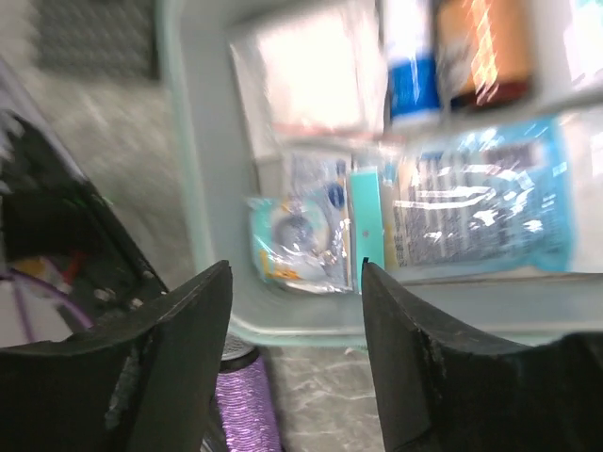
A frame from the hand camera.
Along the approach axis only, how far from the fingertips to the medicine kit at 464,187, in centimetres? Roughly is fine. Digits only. 8
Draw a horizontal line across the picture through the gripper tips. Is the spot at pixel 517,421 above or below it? below
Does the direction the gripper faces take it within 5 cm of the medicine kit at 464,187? no
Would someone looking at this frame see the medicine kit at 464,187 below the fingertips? no
